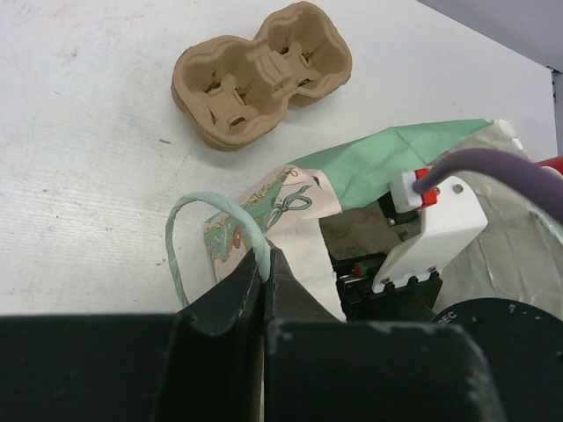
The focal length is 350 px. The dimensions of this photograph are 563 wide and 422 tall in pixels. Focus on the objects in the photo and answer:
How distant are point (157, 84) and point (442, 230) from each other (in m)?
0.334

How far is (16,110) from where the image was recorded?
326 mm

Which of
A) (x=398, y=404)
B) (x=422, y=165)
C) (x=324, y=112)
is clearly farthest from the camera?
(x=324, y=112)

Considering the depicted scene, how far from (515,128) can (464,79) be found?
140mm

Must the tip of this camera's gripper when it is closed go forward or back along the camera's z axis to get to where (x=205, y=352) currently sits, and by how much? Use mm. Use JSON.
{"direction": "back", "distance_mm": 105}

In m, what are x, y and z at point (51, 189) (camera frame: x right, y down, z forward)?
(-0.218, -0.024, 0.326)

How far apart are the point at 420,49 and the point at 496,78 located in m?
0.184

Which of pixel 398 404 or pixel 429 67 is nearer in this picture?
pixel 398 404

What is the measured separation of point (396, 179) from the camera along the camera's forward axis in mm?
190

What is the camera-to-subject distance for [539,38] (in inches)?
25.79

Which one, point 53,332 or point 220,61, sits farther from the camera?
point 220,61

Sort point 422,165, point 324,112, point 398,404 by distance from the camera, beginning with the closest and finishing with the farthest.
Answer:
point 398,404, point 422,165, point 324,112

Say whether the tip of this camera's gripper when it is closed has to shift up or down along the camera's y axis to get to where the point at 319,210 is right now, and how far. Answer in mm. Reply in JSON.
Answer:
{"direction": "up", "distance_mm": 19}

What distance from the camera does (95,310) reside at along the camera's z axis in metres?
0.324

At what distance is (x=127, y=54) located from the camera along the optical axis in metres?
0.375

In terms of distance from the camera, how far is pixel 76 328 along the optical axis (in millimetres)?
33

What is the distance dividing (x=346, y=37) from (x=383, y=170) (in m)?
0.388

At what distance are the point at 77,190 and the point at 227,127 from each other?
16.3cm

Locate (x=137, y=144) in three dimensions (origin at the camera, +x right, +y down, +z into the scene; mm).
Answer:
(-150, -74, 364)

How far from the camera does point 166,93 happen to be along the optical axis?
0.385m

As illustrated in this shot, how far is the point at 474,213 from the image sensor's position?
20.1 cm

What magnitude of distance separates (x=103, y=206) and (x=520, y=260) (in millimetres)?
354

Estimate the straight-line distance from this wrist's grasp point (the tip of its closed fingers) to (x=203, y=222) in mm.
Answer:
241

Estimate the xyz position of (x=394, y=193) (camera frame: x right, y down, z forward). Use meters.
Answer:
(0.064, -0.012, 0.193)

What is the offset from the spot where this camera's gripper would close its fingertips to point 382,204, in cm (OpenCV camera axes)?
(6.7, -2.3, 5.9)

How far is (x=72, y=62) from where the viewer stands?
0.352 meters

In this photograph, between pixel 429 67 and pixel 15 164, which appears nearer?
pixel 15 164
